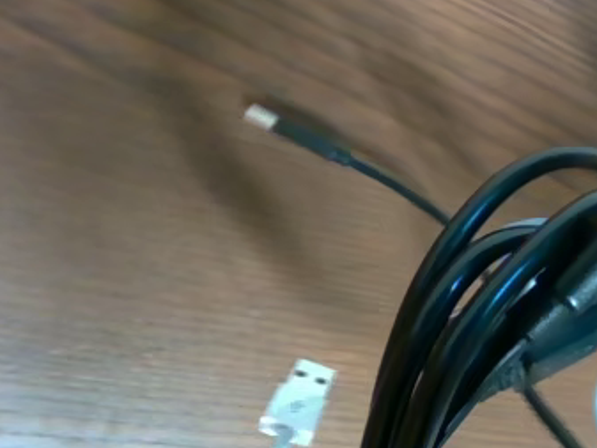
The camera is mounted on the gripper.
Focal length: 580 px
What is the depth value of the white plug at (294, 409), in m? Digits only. 0.26
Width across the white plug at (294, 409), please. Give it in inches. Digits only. 1
